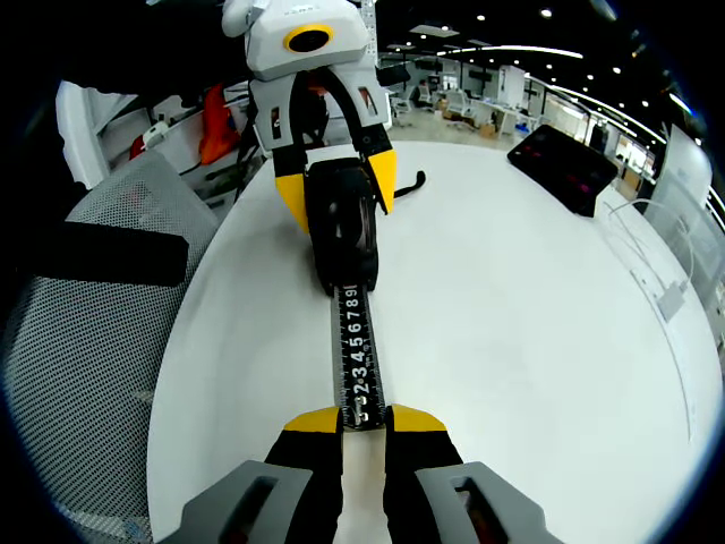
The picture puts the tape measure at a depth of 12 cm.
